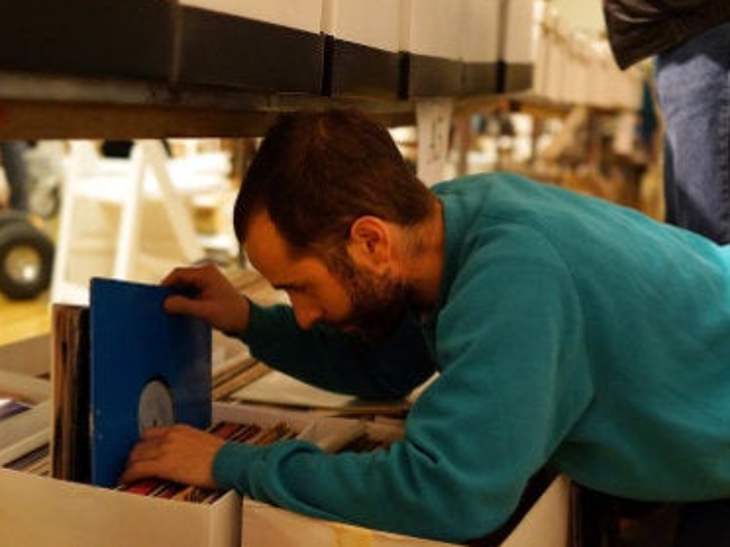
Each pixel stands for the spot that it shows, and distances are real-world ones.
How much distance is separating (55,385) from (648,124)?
7.79 meters

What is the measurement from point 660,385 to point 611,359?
0.06 metres

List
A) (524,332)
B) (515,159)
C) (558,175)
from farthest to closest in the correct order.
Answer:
(515,159)
(558,175)
(524,332)

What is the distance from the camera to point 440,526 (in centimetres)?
93

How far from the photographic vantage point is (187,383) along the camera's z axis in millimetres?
1208

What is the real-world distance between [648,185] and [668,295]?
818cm

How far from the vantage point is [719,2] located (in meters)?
1.55

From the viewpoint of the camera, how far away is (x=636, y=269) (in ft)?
3.48

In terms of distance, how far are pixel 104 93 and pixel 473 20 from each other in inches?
42.8

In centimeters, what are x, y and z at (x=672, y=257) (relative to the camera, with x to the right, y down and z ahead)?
(29, -1, 112)

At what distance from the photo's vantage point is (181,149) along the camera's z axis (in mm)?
6414

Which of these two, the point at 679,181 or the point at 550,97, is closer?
the point at 679,181

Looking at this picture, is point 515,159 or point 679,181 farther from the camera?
point 515,159

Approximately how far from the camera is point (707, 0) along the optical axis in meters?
1.55

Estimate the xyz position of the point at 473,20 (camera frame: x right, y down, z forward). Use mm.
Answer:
(163, -379, 1765)

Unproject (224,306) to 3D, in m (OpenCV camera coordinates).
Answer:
(-0.16, 0.04, 1.30)

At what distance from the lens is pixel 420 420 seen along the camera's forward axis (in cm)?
95

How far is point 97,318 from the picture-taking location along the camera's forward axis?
1021 millimetres

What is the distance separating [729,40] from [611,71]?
443 cm

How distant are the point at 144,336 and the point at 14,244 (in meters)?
2.38

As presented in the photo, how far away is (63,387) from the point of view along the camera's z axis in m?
1.03

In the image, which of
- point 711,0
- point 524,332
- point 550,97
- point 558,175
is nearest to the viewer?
point 524,332

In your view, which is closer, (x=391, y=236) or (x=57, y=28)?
(x=57, y=28)
